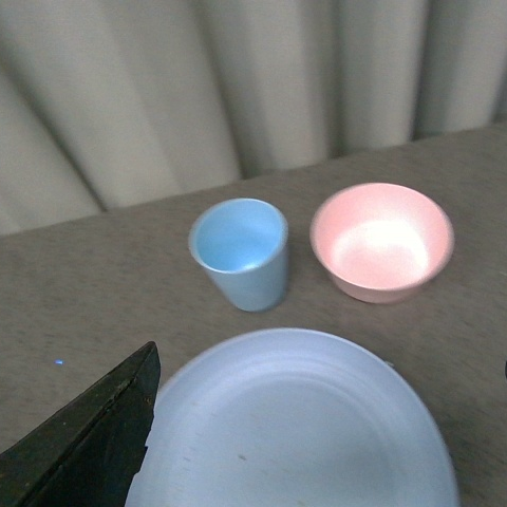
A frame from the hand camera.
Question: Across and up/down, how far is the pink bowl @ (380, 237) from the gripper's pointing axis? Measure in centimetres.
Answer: Go 8.1 centimetres to the right and 11.8 centimetres down.

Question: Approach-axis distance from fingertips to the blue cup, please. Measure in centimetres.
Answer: Around 25.7 centimetres to go.

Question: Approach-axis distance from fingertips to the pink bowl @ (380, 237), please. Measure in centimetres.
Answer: Around 29.1 centimetres to go.

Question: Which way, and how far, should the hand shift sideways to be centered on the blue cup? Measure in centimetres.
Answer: Just about 5.2 centimetres to the left.

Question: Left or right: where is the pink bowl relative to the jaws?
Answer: Hmm, right.

